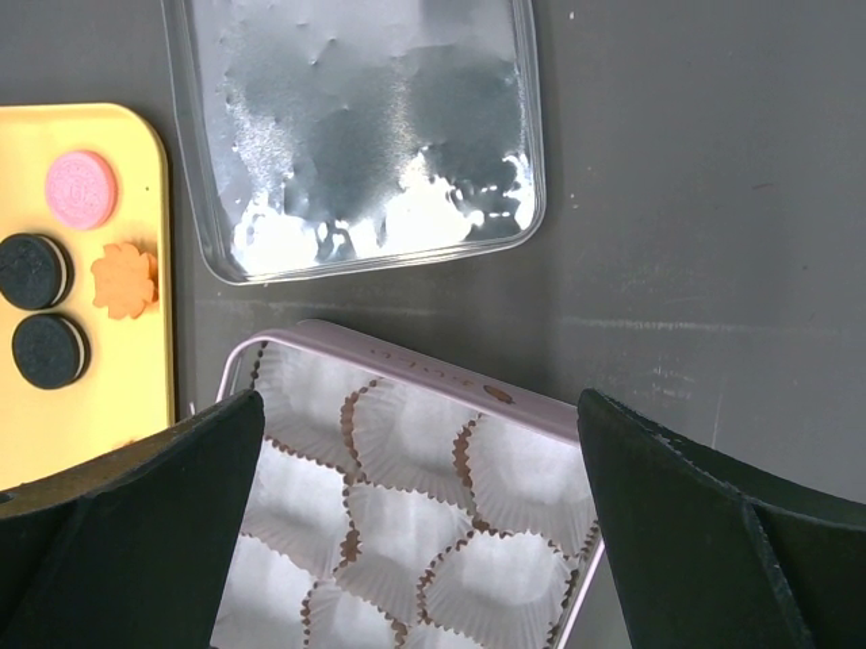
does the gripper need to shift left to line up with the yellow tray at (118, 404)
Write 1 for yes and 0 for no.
1
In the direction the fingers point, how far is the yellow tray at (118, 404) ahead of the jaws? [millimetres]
Roughly 90 millimetres.
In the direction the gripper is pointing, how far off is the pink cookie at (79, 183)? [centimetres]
The pink cookie at (79, 183) is 17.8 centimetres ahead.
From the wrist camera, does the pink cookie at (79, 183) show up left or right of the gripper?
Left, I think.
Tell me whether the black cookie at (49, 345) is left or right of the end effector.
My answer: left.
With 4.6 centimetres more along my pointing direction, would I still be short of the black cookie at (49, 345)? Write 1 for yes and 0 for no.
1
